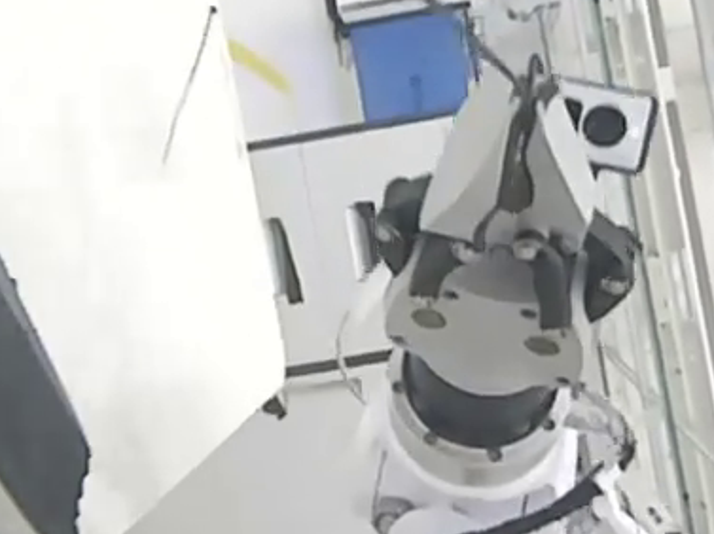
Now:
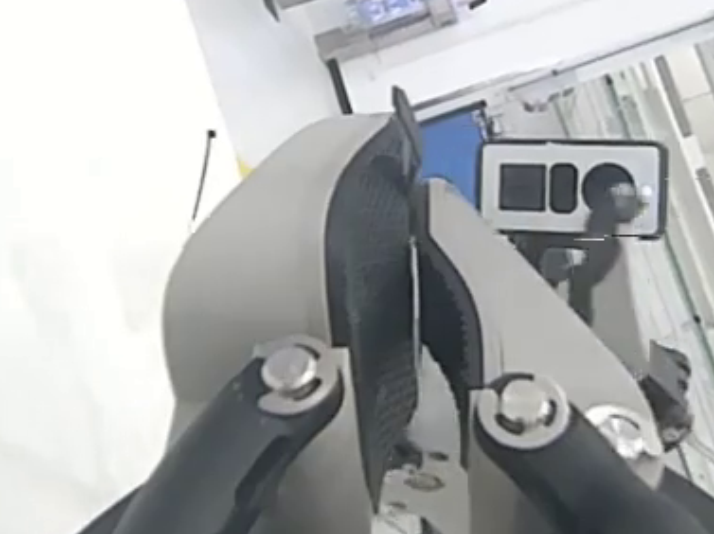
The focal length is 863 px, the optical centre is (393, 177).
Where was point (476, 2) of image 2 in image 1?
out of view
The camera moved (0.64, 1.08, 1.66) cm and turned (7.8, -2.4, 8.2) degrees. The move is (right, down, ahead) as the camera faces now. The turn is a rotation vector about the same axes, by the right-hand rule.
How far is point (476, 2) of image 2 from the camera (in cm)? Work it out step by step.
In image 1: out of view, so can't triangulate
Depth by eye ≈ 352.1 cm
